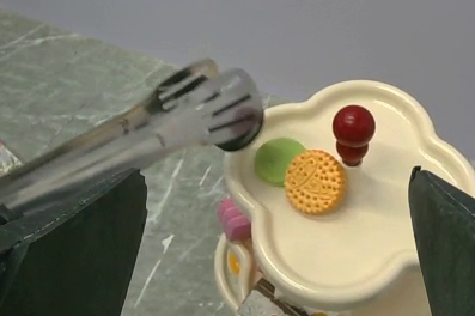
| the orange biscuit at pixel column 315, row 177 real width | 4.7 centimetres |
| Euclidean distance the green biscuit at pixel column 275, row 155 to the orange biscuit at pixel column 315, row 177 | 4.8 centimetres |
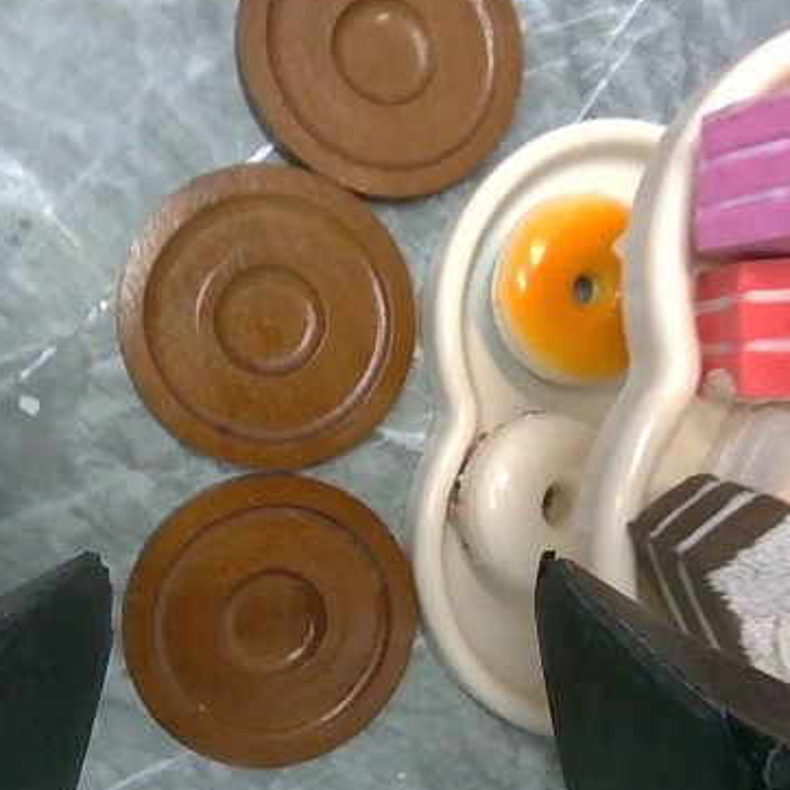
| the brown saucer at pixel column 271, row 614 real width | 10.8 centimetres |
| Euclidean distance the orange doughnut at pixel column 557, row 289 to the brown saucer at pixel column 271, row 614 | 15.9 centimetres |
